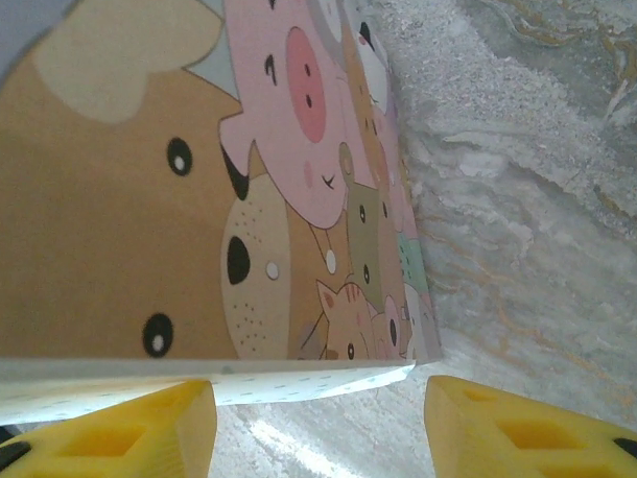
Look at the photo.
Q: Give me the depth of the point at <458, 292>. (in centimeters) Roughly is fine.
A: approx. 22cm
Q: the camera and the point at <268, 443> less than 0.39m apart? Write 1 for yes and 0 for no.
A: 1
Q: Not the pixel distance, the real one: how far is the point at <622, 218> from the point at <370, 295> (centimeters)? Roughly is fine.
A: approx. 14cm
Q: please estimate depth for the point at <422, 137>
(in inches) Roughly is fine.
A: approx. 10in
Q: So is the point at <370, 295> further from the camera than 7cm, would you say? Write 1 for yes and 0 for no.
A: 1
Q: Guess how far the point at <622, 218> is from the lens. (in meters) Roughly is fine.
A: approx. 0.19m
